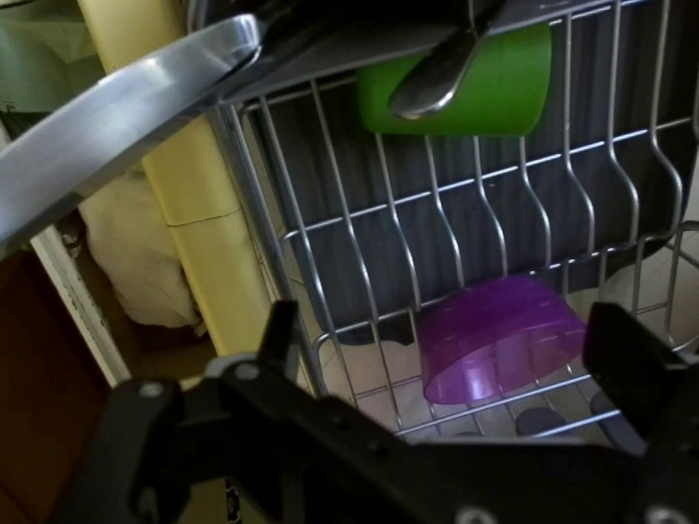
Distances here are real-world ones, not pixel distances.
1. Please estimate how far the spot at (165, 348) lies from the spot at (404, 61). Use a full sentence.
A string stretched from the spot at (165, 348) to the spot at (404, 61) would measure 20.3 inches.
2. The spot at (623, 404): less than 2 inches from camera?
No.
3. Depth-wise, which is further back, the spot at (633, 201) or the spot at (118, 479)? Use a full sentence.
Of the spot at (633, 201) and the spot at (118, 479), the one sitting further away is the spot at (633, 201).
